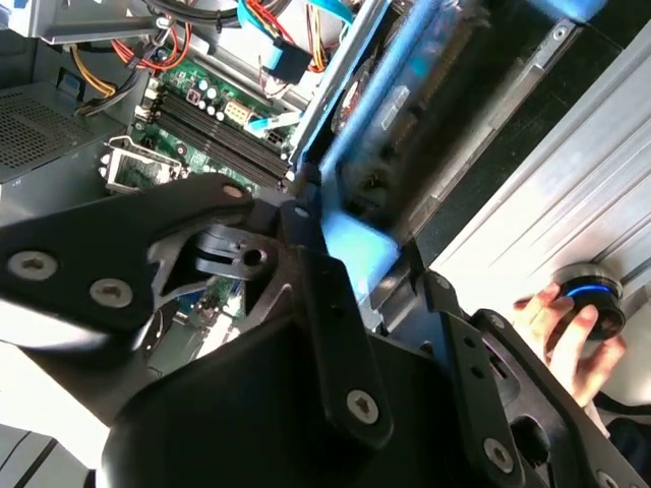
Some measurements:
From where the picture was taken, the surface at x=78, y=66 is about 30.8 centimetres away.
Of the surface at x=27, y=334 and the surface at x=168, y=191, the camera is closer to the surface at x=27, y=334.
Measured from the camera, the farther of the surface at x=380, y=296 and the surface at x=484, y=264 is the surface at x=484, y=264.
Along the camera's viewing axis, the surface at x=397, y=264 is 13.5 centimetres out.
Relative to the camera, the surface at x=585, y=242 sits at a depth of 39.2 centimetres.
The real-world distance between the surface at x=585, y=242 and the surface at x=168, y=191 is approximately 41.8 centimetres.
